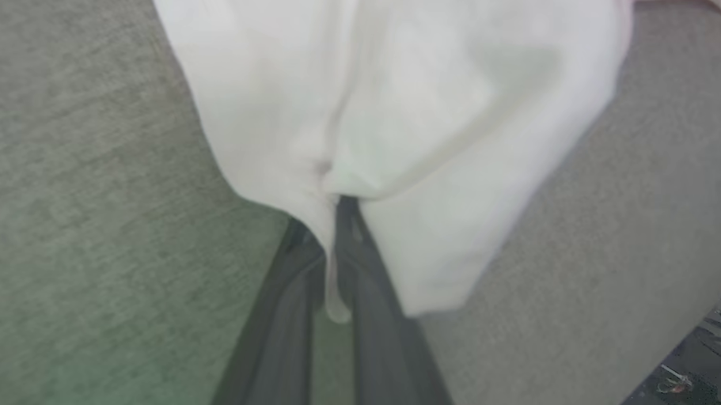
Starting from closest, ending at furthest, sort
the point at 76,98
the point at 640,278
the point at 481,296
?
the point at 76,98
the point at 481,296
the point at 640,278

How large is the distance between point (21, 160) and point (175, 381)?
6.0 centimetres

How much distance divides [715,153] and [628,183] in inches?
1.96

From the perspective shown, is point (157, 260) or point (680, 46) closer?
point (157, 260)

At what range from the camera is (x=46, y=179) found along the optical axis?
8.0 centimetres

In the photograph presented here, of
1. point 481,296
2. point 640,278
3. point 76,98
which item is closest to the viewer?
point 76,98

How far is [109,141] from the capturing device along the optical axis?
83 mm

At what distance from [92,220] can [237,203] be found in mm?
31

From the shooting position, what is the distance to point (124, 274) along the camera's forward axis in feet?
0.281

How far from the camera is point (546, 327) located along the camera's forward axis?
4.95 inches

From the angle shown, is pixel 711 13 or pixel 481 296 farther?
pixel 711 13

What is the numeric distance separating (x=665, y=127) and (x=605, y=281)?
60 mm

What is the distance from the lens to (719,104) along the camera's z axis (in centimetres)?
14.6

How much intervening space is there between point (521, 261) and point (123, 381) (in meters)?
0.110

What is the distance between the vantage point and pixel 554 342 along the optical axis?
12.7 cm

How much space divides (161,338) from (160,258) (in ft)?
0.061

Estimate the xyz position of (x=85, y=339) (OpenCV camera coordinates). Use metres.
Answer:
(-0.061, 0.030, 0.085)

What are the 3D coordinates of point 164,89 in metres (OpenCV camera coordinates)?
(-0.046, -0.026, 0.085)

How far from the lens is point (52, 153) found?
0.080 m

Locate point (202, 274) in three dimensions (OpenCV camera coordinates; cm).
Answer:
(-3.7, 1.7, 9.1)

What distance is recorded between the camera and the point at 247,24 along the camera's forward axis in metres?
0.090

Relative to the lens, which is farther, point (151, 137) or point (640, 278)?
point (640, 278)

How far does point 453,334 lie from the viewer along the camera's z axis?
115mm
